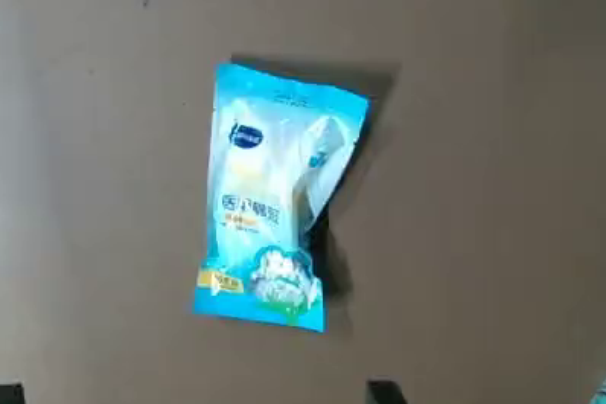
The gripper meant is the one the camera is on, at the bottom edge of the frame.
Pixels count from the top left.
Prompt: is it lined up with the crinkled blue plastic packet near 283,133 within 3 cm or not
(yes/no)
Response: No

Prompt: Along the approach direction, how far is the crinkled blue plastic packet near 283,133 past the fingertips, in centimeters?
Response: 22.0 cm

